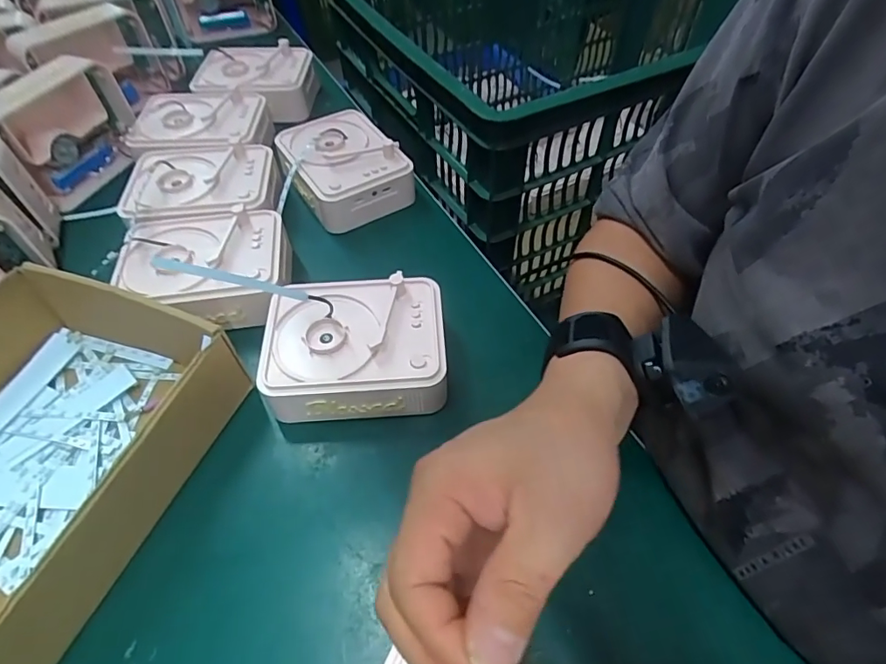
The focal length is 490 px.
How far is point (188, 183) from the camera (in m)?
0.441
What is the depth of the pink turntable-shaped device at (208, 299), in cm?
40.6
